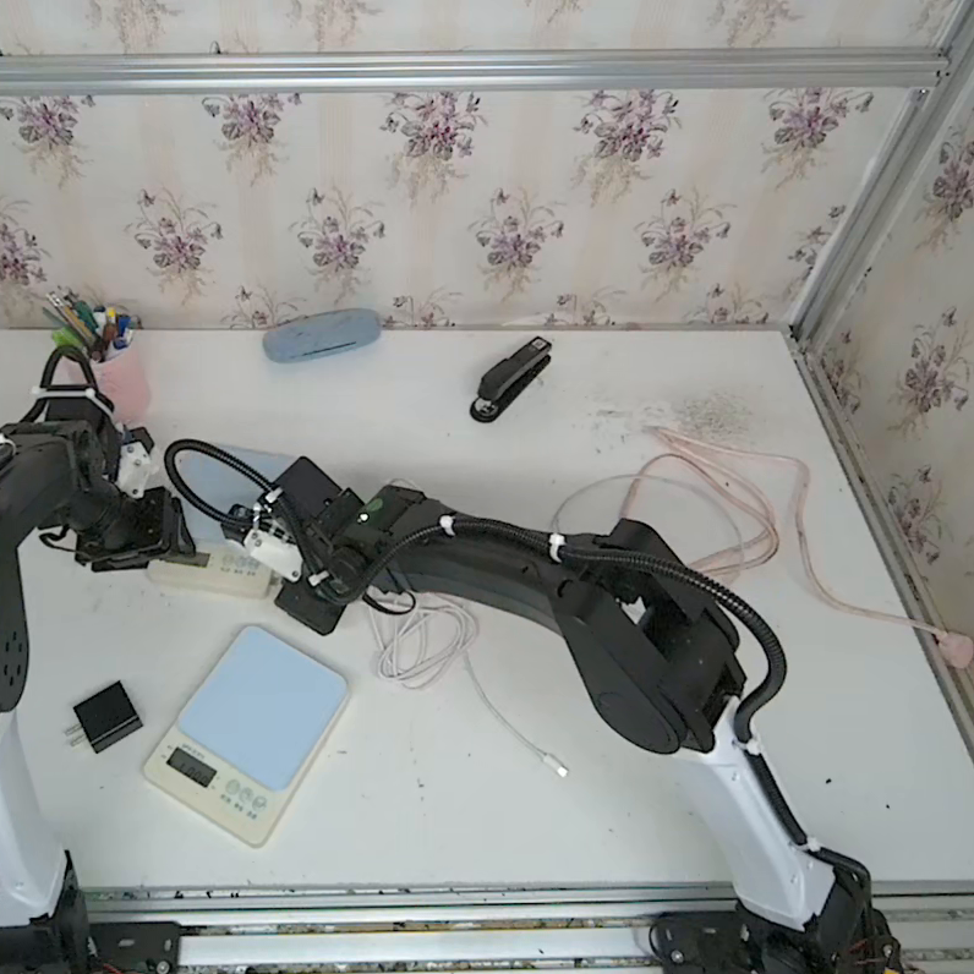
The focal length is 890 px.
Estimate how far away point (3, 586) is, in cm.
53.5
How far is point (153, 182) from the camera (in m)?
1.088
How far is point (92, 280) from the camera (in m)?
1.191
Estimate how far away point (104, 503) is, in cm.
82.6
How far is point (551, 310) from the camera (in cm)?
124.7
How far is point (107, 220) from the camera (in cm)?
112.4
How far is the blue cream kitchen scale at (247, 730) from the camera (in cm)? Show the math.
Opposite edges: (198, 816), (296, 645)
True size ≈ 17.8 cm
Size in pixels = √((296 - 198)² + (816 - 645)²) = 197 px
Depth = focal length × true size / size in pixels = 890 × 17.8 / 197 = 80.4 cm
